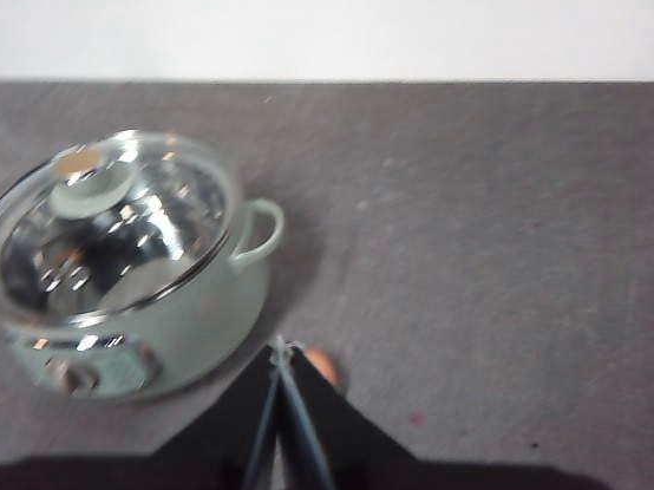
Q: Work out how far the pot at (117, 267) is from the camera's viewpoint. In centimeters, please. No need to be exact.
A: 56 centimeters, roughly.
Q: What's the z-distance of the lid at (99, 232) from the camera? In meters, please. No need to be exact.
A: 0.53 meters.
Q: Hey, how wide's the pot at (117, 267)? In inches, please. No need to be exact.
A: Close to 9 inches.
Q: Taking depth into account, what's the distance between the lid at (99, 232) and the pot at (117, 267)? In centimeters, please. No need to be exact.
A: Just about 4 centimeters.
